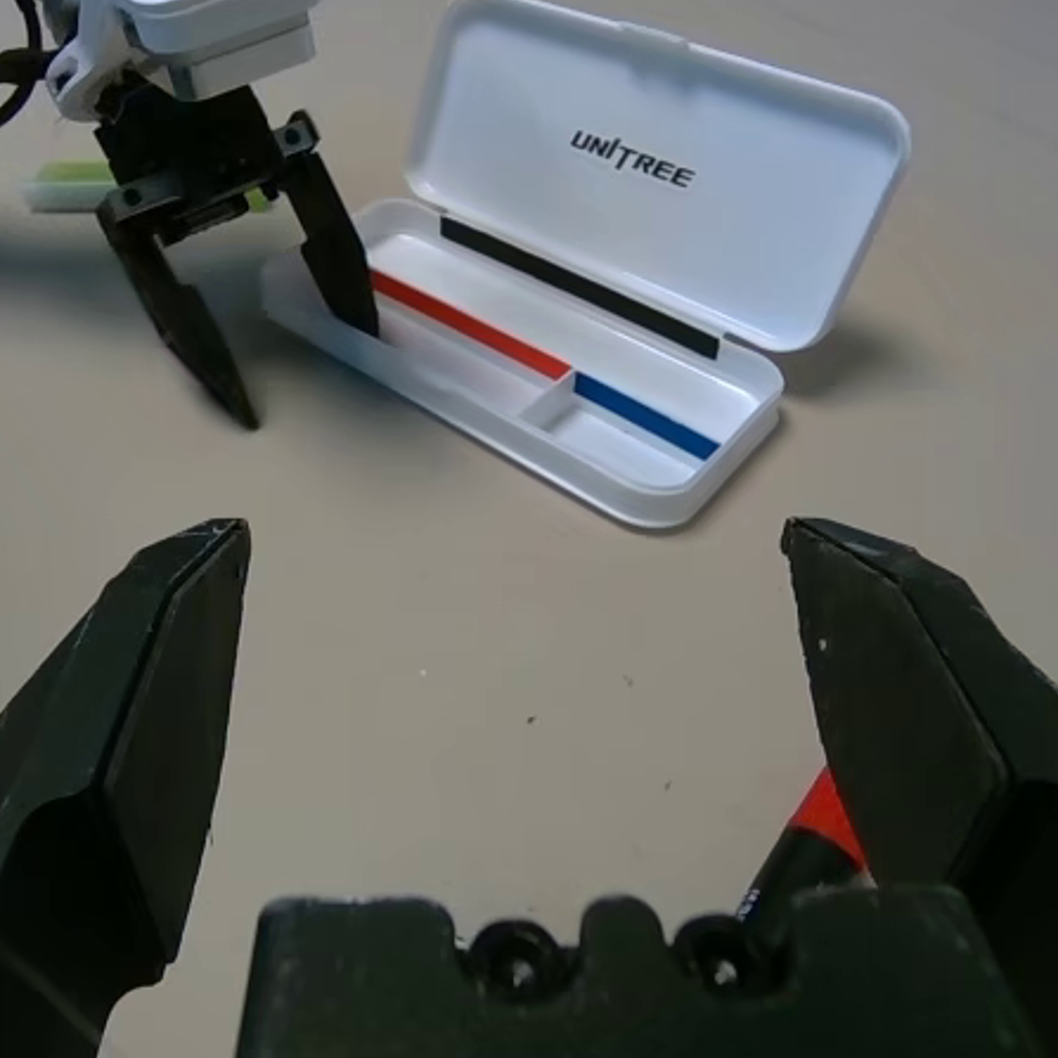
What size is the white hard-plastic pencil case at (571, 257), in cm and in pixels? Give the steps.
Actual size ≈ 16.1 cm
Edge pixels: (470, 433), (694, 46)
Size in the image = √((694 − 470)² + (433 − 46)²) = 447 px
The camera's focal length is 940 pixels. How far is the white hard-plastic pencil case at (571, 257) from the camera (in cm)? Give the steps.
Depth = focal length × actual size / size in the image = 940 × 16.1 / 447 = 33.9 cm
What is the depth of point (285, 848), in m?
0.22
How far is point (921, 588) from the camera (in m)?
0.10
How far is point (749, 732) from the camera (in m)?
0.23
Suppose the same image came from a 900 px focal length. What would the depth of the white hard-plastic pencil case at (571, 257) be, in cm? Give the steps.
Depth = focal length × actual size / size in the image = 900 × 16.1 / 447 = 32.4 cm
